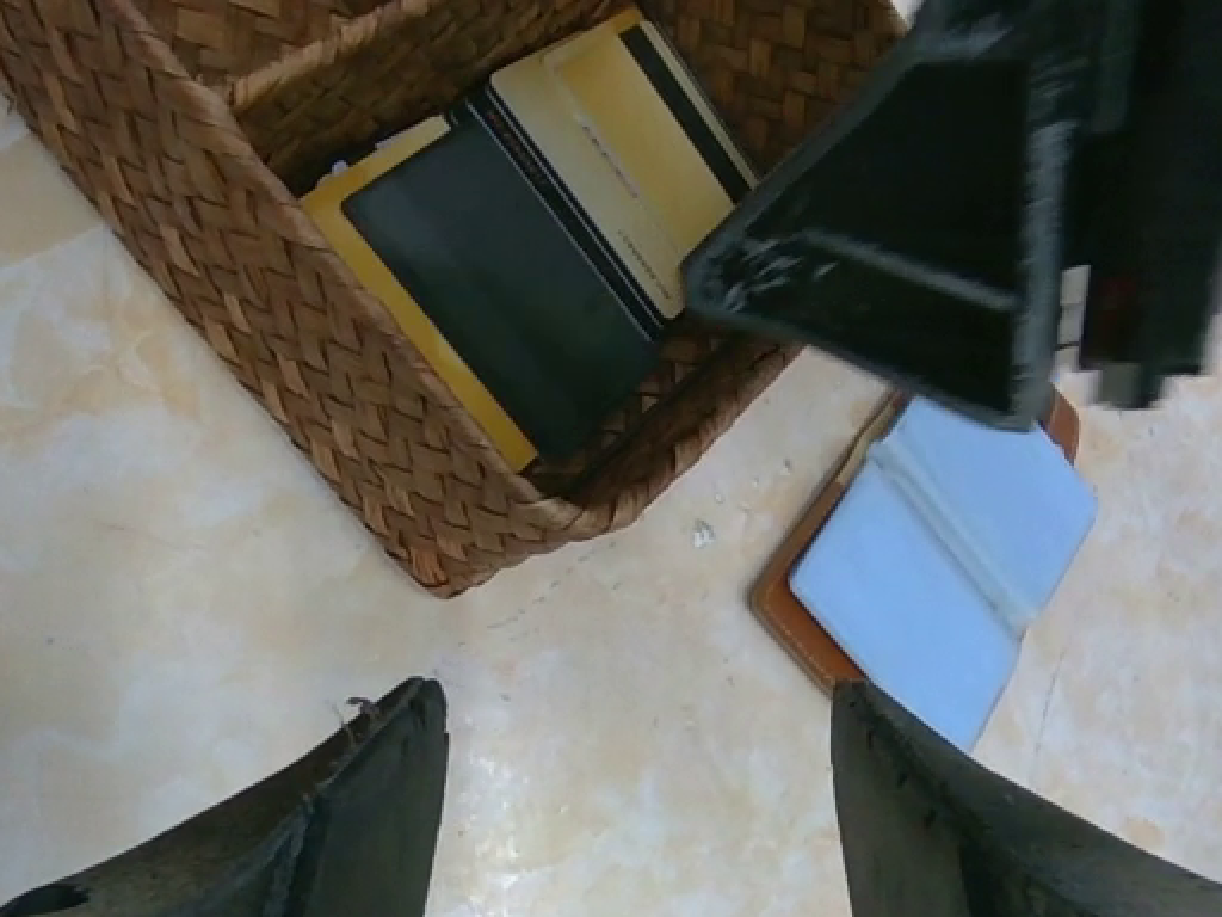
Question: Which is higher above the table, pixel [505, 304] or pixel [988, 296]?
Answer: pixel [988, 296]

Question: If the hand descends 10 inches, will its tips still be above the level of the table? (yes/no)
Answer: no

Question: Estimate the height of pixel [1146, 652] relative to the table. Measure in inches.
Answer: 0.0

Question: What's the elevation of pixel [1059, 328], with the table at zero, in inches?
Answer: 6.3

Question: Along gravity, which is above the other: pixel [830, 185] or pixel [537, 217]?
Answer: pixel [830, 185]

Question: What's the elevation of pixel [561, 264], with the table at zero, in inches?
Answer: 0.6

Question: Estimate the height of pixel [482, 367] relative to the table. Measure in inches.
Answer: 0.7

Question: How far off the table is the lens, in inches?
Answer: 10.3

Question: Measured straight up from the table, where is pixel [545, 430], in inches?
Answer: 0.7

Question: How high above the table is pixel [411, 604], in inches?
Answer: 0.0

